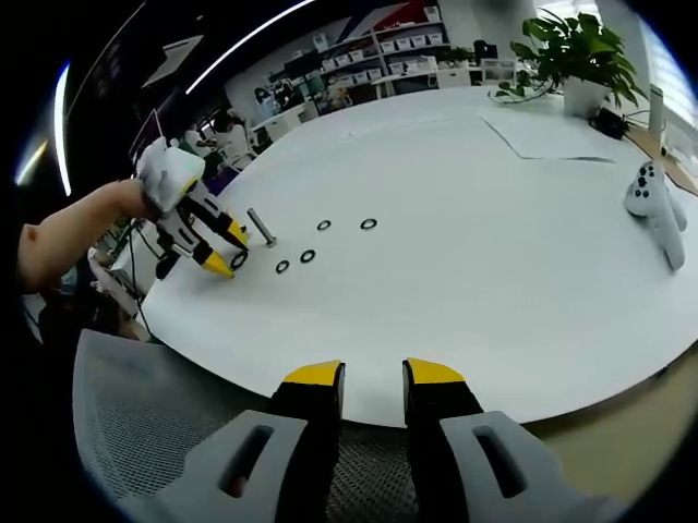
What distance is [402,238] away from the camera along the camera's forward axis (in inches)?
9.00

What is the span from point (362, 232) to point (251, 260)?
16.5 cm

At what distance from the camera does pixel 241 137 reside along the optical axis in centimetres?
205.5

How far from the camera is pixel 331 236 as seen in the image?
0.270 metres

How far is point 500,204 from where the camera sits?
8.49 inches

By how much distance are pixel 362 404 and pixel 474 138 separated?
1.424 feet

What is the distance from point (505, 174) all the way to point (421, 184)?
0.389ft

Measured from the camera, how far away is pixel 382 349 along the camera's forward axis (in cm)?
15.9

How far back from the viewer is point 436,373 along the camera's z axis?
8.9cm

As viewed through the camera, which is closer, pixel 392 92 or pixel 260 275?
pixel 260 275

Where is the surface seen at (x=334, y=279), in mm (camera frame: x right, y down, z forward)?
(-27, 18, 221)

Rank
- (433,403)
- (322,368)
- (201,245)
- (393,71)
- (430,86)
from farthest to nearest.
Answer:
(393,71), (430,86), (201,245), (322,368), (433,403)

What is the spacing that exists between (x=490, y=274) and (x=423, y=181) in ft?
0.560

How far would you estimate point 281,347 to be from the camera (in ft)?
0.611

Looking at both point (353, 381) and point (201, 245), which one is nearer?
point (353, 381)

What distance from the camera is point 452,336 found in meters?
0.147

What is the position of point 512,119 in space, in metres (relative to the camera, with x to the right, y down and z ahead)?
(0.348, -0.329, 0.372)
